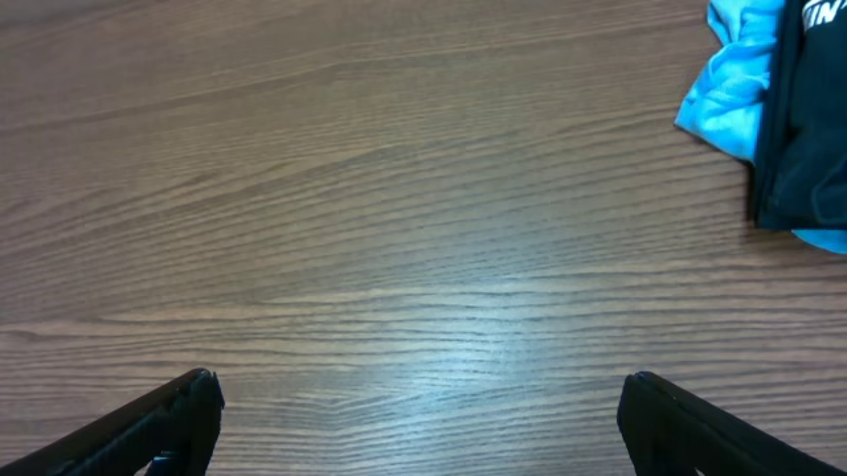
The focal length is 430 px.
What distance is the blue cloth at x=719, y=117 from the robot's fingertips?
The fingertips are 31.3 centimeters from the blue cloth at x=719, y=117.

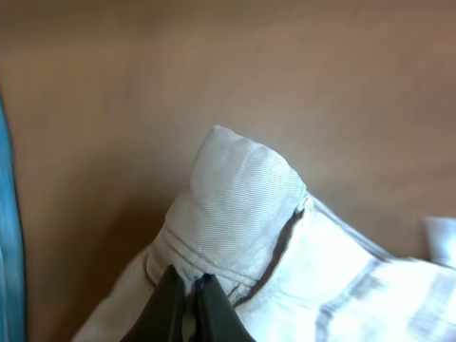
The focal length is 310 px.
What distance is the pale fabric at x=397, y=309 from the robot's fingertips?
The fingertips are 21.7 centimeters from the pale fabric at x=397, y=309.

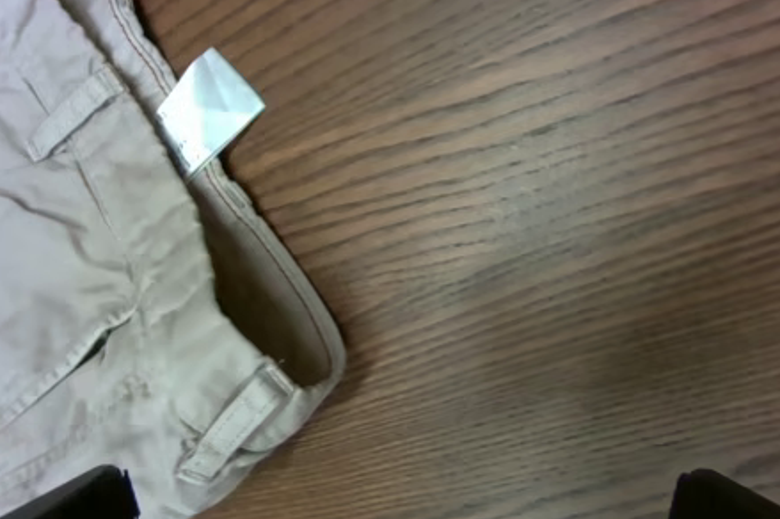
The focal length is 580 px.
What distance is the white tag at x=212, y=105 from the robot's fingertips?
The fingertips are 20.4 centimeters from the white tag at x=212, y=105.

